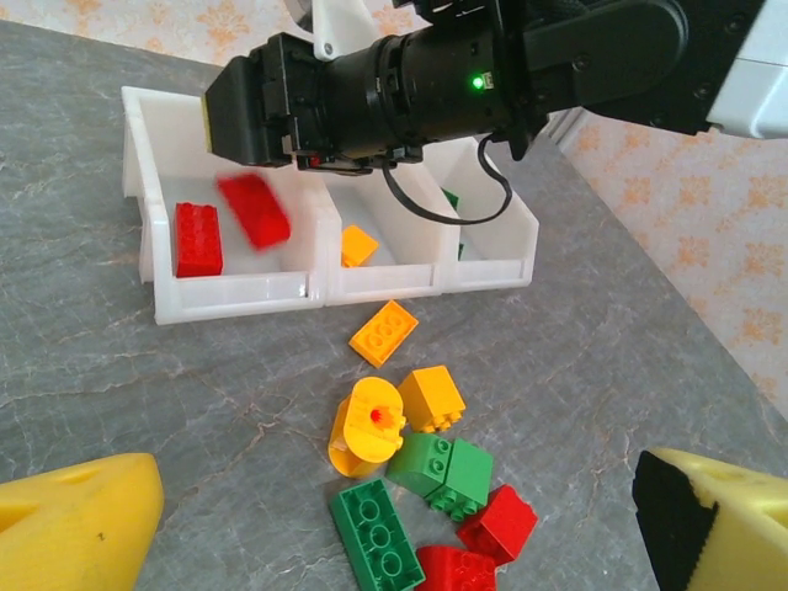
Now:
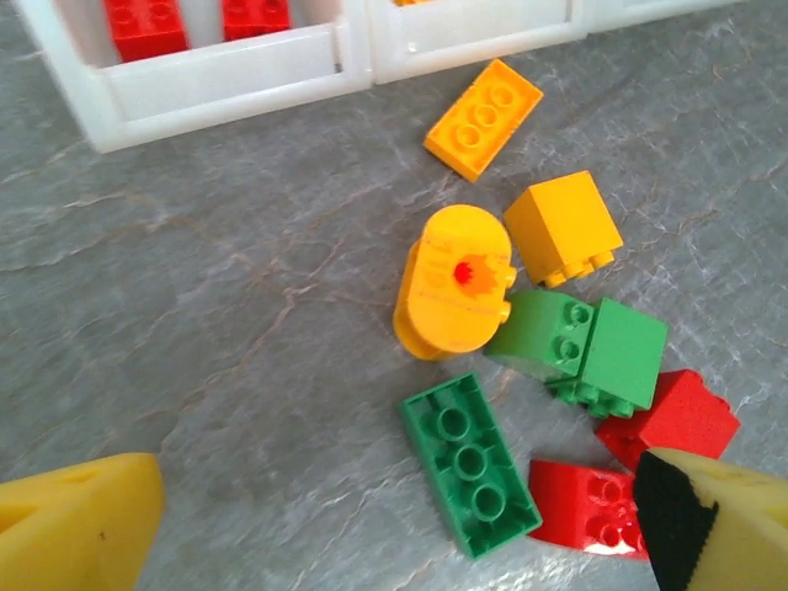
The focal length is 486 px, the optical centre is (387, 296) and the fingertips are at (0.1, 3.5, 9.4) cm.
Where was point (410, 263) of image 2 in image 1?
[341, 411]
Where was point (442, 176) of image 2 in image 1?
[359, 363]
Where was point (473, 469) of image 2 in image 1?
[381, 543]
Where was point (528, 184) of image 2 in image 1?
[411, 371]
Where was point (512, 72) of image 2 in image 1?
[400, 308]
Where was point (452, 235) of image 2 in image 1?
[369, 393]
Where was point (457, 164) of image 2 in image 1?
[369, 356]
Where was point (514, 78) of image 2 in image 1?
[401, 311]
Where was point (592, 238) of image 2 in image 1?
[448, 401]
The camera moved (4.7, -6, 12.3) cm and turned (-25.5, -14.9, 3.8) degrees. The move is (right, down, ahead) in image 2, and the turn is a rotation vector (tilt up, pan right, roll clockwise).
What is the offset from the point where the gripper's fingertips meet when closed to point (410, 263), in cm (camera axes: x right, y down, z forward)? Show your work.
Same point in image 1: (341, 411)
Lens distortion: small
Without the rotation = (341, 411) rotated by (25.5, 14.9, -3.8) degrees = (471, 188)
Parallax in y = 188 - 263 = -75 px
Pixels from centre = 188 - 296 = -108 px
Depth = (focal length · move down - pixels from centre · move ahead) / parallax = (486 · (-6) - (-108) · 12.3) / (-75) = (-2916 - (-1328.4)) / (-75) = -1587.6 / (-75) = 21.2 cm
Right of the camera = (x - centre x) · depth / focal length = (410 - 387) · 21.2 / 486 = 1.0 cm
Down from the camera = (y - centre y) · depth / focal length = (263 - 296) · 21.2 / 486 = -1.4 cm
From the fingertips = (right, down, depth) - fingertips = (1.0, -1.4, 21.2) - (0.1, 3.5, 9.4) = (0.9, -4.9, 11.8) cm
Between the fingers? no
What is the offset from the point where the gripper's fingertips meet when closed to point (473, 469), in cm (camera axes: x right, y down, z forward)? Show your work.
Same point in image 1: (381, 543)
Lens distortion: small
Without the rotation = (381, 543) rotated by (25.5, 14.9, -3.8) degrees = (514, 307)
Parallax in y = 307 - 469 = -162 px
Pixels from centre = 307 - 296 = 11 px
Depth = (focal length · move down - pixels from centre · move ahead) / parallax = (486 · (-6) - 11 · 12.3) / (-162) = (-2916 - 135.3) / (-162) = -3051.3 / (-162) = 18.8 cm
Right of the camera = (x - centre x) · depth / focal length = (473 - 387) · 18.8 / 486 = 3.3 cm
Down from the camera = (y - centre y) · depth / focal length = (469 - 296) · 18.8 / 486 = 6.7 cm
From the fingertips = (right, down, depth) - fingertips = (3.3, 6.7, 18.8) - (0.1, 3.5, 9.4) = (3.2, 3.2, 9.4) cm
Between the fingers? no
